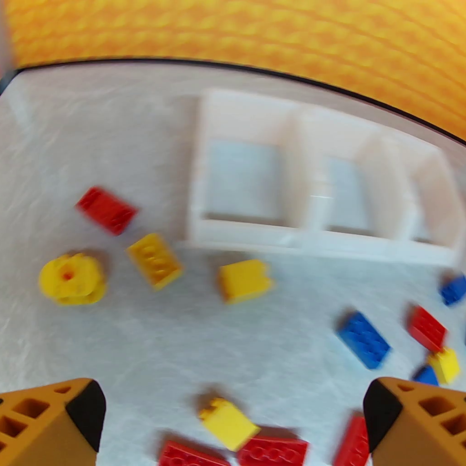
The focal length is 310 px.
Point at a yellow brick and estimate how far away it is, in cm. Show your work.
Position in the image: (243, 280)
Edges: (220, 287), (265, 274)
Size in the image = sqrt((265 - 220)^2 + (287 - 274)^2) = 47 px
Real size ≈ 4.4 cm
Distance from the camera = focal length * real size / size in the image = 310 * 4.4 / 47 = 29.0 cm
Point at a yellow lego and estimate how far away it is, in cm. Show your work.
Position in the image: (156, 261)
Edges: (140, 239), (171, 282)
Size in the image = sqrt((171 - 140)^2 + (282 - 239)^2) = 53 px
Real size ≈ 5.2 cm
Distance from the camera = focal length * real size / size in the image = 310 * 5.2 / 53 = 30.4 cm
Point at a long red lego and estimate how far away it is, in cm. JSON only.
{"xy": [263, 450], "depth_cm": 22.8}
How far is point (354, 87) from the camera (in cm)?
51.0
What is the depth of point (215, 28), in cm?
41.9
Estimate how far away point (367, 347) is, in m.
0.284
